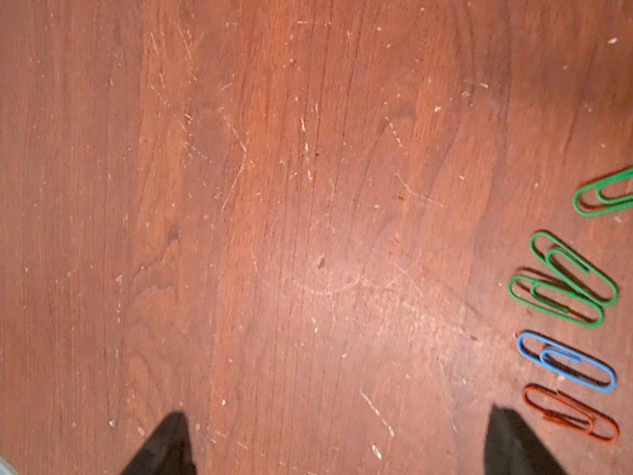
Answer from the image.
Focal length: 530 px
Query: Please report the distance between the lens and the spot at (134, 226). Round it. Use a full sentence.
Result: The spot at (134, 226) is at a depth of 0.27 m.
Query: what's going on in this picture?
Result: a few colored paper clips are lying along the right side of a scratched wooden surface, with dark gripper tips showing at the bottom.
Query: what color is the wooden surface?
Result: it's a reddish brown.
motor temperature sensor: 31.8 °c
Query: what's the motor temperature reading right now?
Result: the motor temperature is 31.8 °c.
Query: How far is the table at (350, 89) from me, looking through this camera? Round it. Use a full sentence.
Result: The range from the camera to the table at (350, 89) is 0.19 m.
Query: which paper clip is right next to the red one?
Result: the blue one
